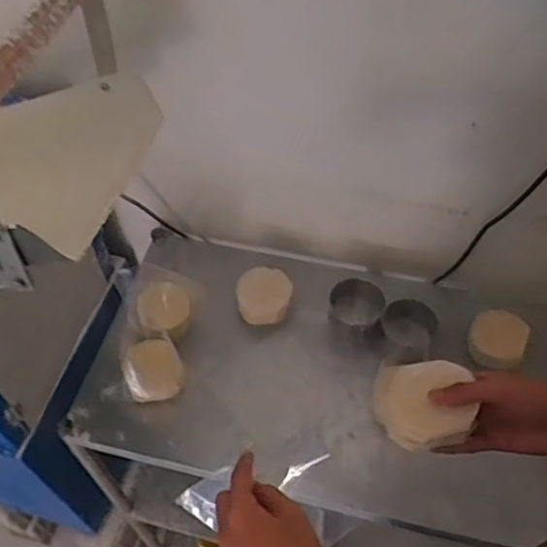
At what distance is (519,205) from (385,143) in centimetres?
19.9

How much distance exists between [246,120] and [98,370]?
0.421 metres

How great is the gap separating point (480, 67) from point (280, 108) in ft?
0.792

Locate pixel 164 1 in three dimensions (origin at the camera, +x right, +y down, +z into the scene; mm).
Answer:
(-126, -314, 719)

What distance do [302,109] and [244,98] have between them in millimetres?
78

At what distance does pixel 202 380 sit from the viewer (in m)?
0.877

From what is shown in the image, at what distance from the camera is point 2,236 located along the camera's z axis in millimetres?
550

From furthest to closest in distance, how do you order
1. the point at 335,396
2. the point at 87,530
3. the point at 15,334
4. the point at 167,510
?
the point at 87,530, the point at 167,510, the point at 15,334, the point at 335,396

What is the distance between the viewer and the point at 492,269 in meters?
0.935

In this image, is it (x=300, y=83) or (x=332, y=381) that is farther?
(x=332, y=381)

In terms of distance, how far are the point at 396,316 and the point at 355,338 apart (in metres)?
0.072

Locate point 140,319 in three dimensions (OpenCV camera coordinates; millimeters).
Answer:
(-193, 67, 882)

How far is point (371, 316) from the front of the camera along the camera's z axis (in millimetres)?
947

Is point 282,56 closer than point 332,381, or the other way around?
point 282,56

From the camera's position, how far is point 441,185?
0.863m

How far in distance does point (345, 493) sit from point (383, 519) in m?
0.056

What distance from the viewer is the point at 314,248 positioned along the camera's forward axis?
3.363 feet

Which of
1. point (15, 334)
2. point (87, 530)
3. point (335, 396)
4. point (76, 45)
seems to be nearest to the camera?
point (76, 45)

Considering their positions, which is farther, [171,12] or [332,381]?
[332,381]

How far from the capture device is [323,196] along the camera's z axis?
3.017 feet

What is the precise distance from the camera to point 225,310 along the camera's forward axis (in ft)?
3.206

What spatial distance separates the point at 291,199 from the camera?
938mm

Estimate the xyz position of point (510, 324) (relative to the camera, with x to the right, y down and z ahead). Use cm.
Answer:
(34.6, 7.5, 90.0)
